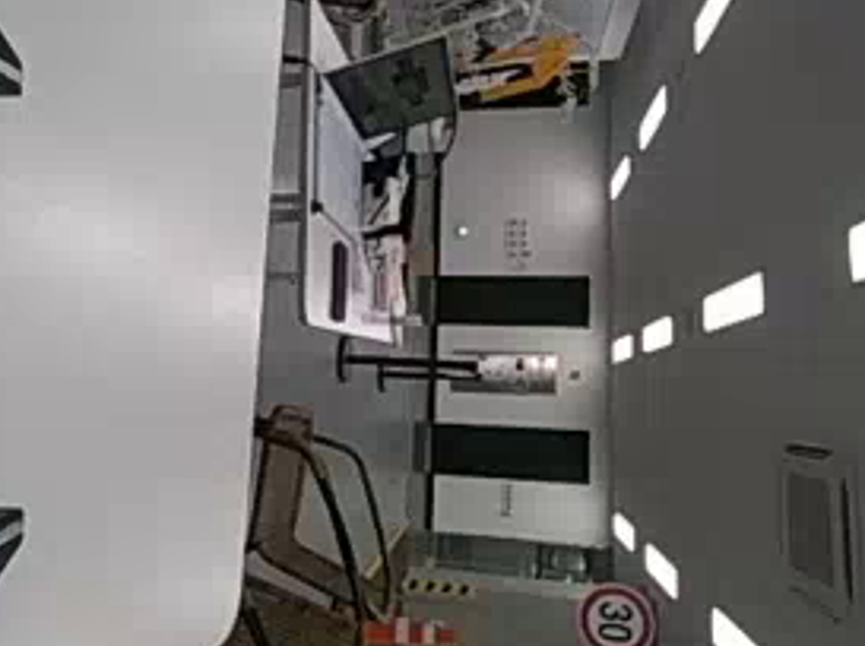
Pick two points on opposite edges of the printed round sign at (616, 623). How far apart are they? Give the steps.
True span: about 44.2 cm
Edge pixels: (581, 623), (654, 623)
Span in pixels = 654 - 581 = 73 px
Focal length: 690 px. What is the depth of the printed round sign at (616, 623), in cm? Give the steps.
Depth = focal length * true span / span in pixels = 690 * 44.2 / 73 = 417.8 cm
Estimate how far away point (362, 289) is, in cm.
159.1
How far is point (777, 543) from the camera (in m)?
4.087
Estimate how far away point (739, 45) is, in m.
4.945
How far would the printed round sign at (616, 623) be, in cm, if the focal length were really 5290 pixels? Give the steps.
Depth = focal length * true span / span in pixels = 5290 * 44.2 / 73 = 3203.0 cm
